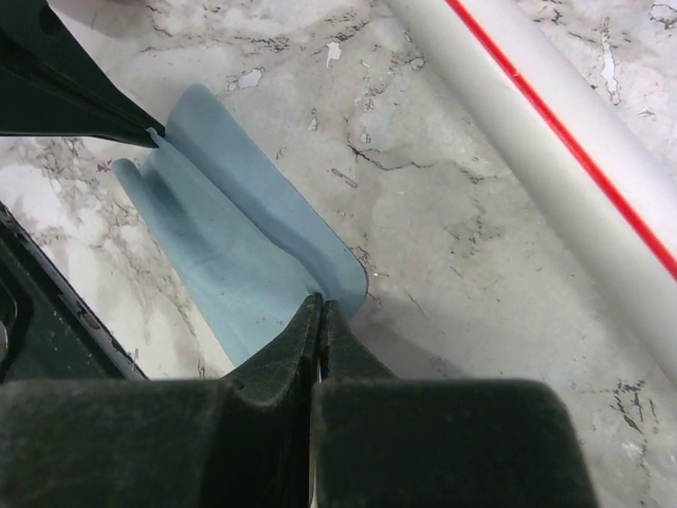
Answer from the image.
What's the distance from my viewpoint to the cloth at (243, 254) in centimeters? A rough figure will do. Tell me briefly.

About 18 centimetres.

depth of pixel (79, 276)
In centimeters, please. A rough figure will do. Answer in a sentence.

It's about 24 centimetres away.

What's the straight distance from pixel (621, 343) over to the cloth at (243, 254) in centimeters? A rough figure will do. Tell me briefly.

Looks like 14 centimetres.

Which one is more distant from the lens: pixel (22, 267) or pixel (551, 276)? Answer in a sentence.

The more distant is pixel (22, 267).

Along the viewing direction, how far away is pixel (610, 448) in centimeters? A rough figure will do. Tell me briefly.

Around 11 centimetres.

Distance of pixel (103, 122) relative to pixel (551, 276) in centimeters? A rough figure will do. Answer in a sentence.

I'd say 17 centimetres.

